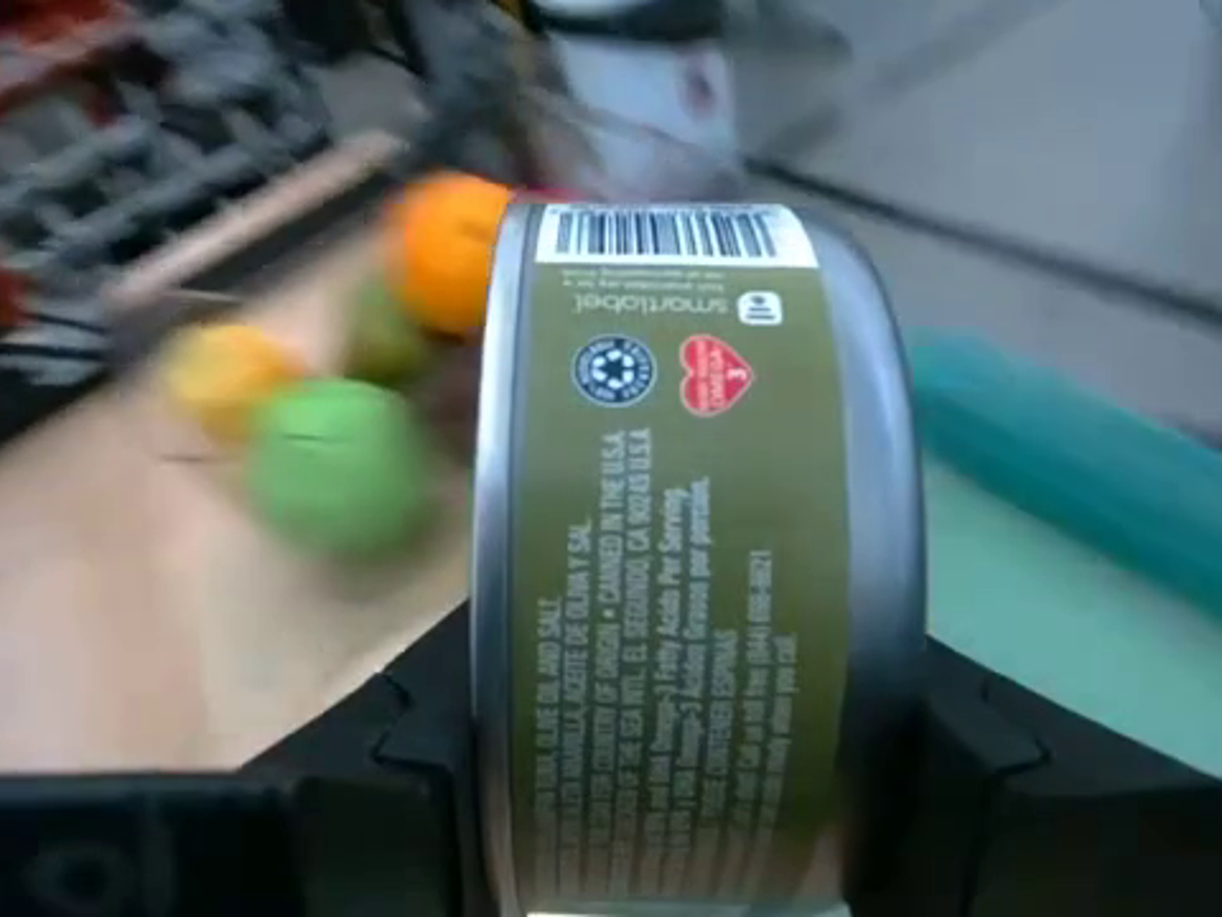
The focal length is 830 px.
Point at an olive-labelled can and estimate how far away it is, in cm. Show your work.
Position in the image: (701, 546)
Opposite edges: (474, 559), (920, 559)
Apparent size = 920 - 474 = 446 px
True size ≈ 3.7 cm
Depth = focal length * true size / apparent size = 830 * 3.7 / 446 = 6.9 cm
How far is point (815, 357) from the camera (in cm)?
7.4
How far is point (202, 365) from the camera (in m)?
0.36
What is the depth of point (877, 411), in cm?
7.2
